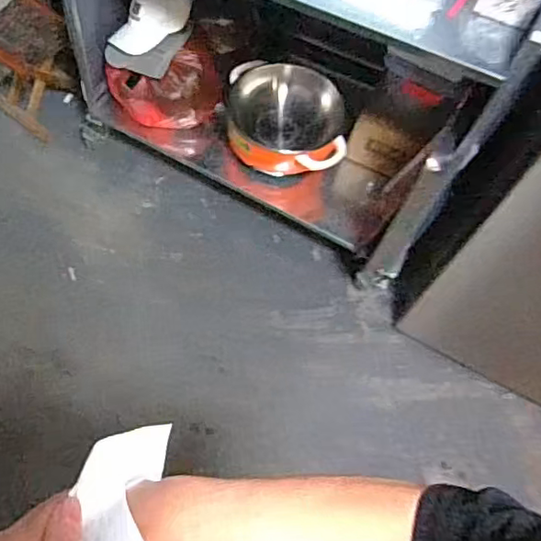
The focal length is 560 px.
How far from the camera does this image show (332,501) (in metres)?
0.393

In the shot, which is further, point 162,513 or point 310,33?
point 310,33

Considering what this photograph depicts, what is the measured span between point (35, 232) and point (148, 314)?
0.503m

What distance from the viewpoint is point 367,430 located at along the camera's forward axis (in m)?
1.580

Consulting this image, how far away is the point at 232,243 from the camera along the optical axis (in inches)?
66.68

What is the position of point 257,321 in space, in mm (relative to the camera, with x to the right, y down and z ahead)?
(-50, 130, 1636)

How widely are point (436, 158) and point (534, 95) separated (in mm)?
454

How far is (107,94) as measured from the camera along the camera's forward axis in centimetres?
162.1

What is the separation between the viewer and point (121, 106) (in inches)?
64.40

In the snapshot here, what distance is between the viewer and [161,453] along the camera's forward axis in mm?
446

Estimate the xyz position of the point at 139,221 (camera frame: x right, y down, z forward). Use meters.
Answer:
(-0.432, -0.162, 1.761)

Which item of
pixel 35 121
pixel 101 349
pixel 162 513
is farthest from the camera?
pixel 35 121

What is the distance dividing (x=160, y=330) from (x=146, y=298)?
0.322 ft

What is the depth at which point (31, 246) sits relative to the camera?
1711 mm

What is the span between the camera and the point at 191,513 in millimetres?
378

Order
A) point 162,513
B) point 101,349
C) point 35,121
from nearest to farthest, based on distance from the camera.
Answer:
point 162,513
point 101,349
point 35,121

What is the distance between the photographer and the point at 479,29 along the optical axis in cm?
102.8

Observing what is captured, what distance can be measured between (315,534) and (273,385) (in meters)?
1.226

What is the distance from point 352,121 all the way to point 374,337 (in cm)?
61.5

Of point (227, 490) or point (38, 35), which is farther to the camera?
point (38, 35)

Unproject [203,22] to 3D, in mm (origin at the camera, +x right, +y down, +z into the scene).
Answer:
(-210, -774, 1627)

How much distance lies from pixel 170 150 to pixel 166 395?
70.4 centimetres

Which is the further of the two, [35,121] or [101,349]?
[35,121]
